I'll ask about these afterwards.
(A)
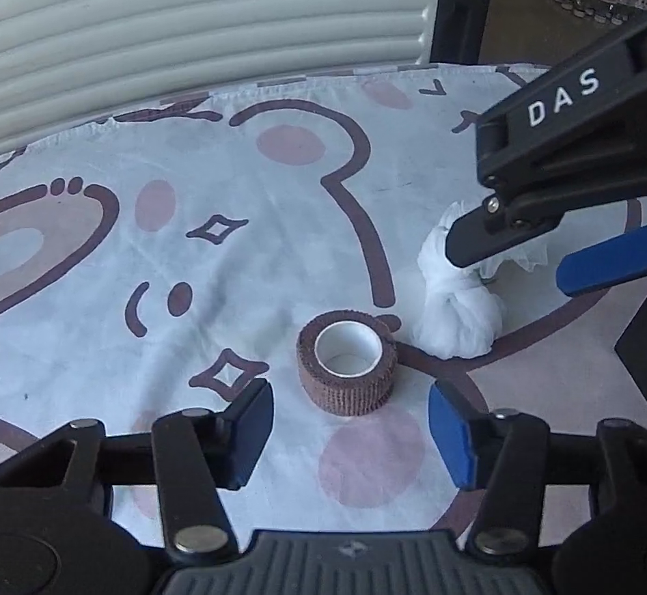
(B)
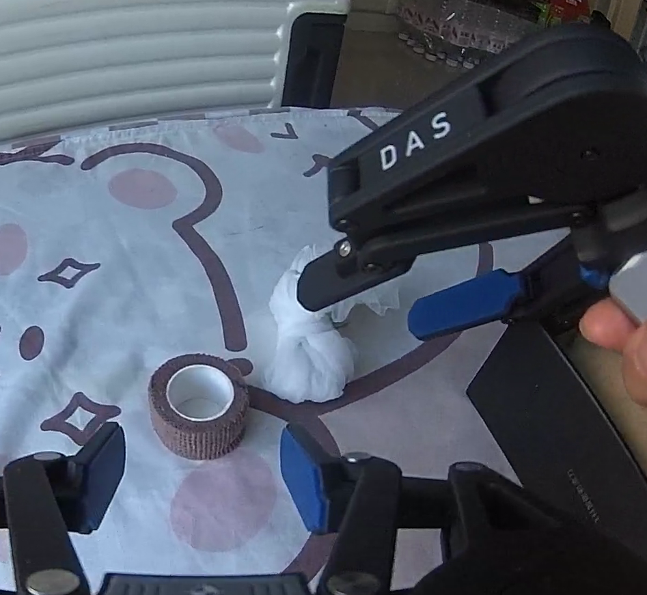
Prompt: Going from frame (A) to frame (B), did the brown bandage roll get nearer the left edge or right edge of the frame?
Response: left edge

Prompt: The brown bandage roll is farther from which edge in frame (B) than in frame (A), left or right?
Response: right

